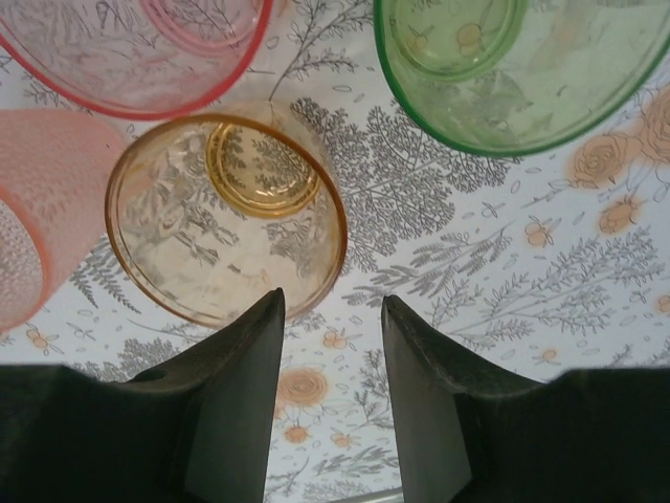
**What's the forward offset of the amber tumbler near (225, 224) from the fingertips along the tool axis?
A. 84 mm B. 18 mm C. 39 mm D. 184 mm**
A

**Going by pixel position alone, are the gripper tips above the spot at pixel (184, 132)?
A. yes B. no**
B

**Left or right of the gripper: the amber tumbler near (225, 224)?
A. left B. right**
A

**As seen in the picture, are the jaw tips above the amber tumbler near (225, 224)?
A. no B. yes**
A

